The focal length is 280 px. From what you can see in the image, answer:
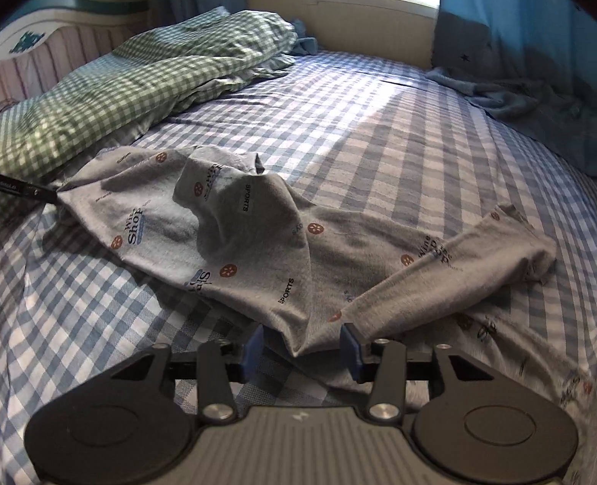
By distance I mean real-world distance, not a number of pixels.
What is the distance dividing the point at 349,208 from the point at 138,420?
0.305m

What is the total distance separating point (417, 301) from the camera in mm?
215

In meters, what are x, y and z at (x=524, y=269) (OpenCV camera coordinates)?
(0.254, 0.026, 0.242)

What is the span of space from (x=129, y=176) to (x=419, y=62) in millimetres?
1096

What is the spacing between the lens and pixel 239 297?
0.220 metres

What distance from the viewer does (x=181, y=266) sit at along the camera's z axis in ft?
0.864

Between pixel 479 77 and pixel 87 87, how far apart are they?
130.0cm

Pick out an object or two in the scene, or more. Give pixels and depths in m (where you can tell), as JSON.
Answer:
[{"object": "blue checked bed sheet", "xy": [394, 141], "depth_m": 0.441}, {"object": "blue curtain", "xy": [527, 30]}, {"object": "headboard", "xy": [50, 46]}]

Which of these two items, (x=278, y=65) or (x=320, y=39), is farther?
(x=320, y=39)

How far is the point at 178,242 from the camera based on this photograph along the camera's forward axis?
11.11 inches

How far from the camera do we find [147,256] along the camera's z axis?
26.8cm

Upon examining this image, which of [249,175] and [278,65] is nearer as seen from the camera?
[249,175]

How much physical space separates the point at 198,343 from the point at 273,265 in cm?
9.3

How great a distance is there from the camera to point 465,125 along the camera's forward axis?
1.743 feet

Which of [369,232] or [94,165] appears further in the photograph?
[94,165]

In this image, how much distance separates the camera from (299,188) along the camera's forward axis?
1.142ft

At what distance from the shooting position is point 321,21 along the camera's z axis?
0.911 meters

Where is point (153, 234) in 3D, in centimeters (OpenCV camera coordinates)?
(-16.0, -1.1, 28.4)
